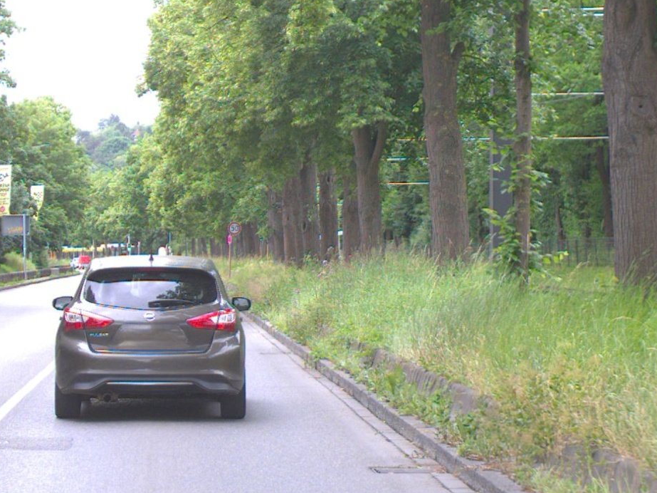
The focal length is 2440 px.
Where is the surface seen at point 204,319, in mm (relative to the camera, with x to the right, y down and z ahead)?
(-1092, 639, 21472)

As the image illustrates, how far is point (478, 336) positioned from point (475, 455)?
515 centimetres

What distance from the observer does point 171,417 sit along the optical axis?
73.6ft

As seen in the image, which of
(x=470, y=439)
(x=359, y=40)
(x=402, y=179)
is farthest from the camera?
(x=402, y=179)

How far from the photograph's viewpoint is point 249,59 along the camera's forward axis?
61.1m

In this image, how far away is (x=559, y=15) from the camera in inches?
1297

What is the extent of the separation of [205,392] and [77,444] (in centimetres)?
221

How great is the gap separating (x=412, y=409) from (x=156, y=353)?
2.47m

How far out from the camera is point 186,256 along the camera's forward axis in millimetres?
22656

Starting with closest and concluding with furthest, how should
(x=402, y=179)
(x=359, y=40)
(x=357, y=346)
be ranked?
(x=357, y=346) → (x=359, y=40) → (x=402, y=179)

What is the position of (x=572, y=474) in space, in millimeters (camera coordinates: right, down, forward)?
(1490, 1379, 14974)

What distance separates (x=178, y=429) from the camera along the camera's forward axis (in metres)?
21.1

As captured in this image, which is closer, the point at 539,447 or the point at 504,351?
the point at 539,447

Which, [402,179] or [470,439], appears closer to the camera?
[470,439]

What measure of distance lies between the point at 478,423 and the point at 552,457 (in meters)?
3.19

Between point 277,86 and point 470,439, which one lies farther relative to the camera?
point 277,86

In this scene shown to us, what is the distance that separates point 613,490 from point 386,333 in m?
19.1

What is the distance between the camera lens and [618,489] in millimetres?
12197

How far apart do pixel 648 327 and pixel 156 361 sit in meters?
4.49

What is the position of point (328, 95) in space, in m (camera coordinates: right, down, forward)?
(0.00, -3.21, 52.70)

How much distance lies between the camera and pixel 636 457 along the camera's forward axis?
13705mm

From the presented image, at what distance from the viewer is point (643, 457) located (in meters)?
13.7

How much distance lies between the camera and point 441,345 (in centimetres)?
2444
